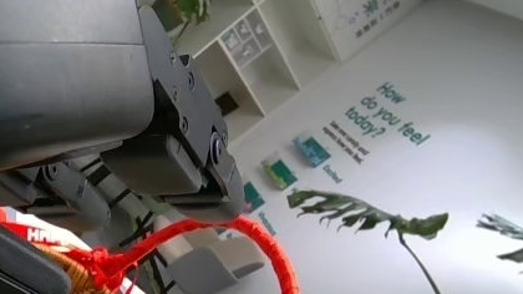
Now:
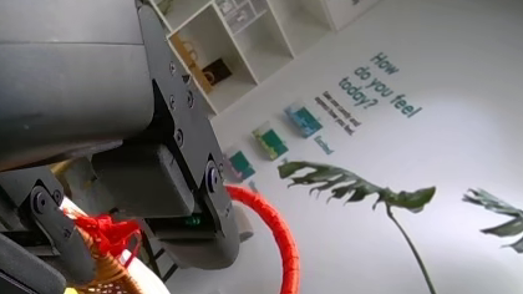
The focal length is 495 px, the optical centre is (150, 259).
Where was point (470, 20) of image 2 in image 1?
[474, 49]
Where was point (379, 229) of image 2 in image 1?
[391, 258]
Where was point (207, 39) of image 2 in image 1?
[214, 73]
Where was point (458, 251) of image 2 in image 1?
[475, 277]
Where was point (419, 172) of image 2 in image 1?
[429, 200]
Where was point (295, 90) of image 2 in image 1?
[302, 121]
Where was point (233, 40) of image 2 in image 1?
[239, 74]
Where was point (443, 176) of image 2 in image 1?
[454, 202]
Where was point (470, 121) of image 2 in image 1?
[480, 147]
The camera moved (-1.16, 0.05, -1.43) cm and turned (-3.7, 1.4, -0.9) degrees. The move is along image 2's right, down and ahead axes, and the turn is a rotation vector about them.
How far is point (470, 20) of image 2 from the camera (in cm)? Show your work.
In image 1: (474, 49)
Lens distortion: small
Without the rotation = (474, 49) rotated by (3.7, -1.4, 0.9) degrees = (470, 19)
Shift in y = 19 - 20 = -1 px, too small to triangulate
Depth ≈ 321.2 cm
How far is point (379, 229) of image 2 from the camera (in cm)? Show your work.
In image 1: (391, 258)
Lens distortion: small
Without the rotation = (391, 258) rotated by (3.7, -1.4, 0.9) degrees = (377, 230)
Shift in x = 377 - 379 = -2 px, too small to triangulate
Depth ≈ 291.0 cm
